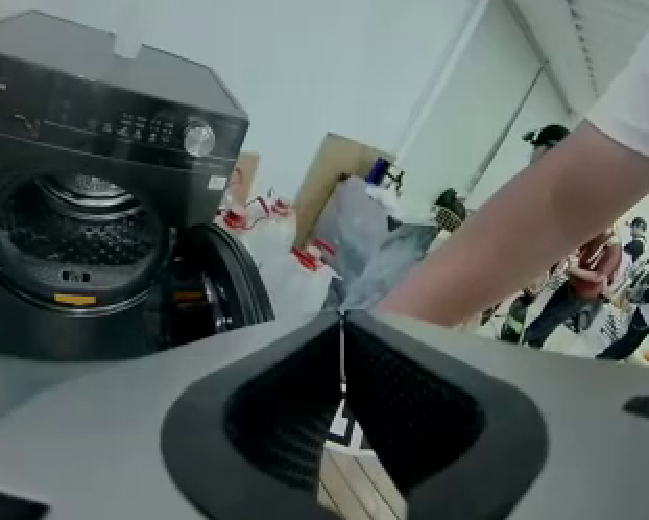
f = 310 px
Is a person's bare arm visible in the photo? Yes, it is visible.
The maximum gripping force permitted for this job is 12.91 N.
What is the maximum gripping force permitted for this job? The maximum permitted gripping force is 12.91 N.
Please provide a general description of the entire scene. The view looks past a dark gripper mounted on a grey surface toward an indoor area with pale walls. A dark front-loading appliance with its round door open stands on the left, and bags and cardboard-coloured material are gathered near the wall in the middle. A person's bare arm reaches in from the right, and several people are visible in the background.
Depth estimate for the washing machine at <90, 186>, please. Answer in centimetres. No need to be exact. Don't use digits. Ninety centimetres.
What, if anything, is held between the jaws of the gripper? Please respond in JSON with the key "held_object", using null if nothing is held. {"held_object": null}
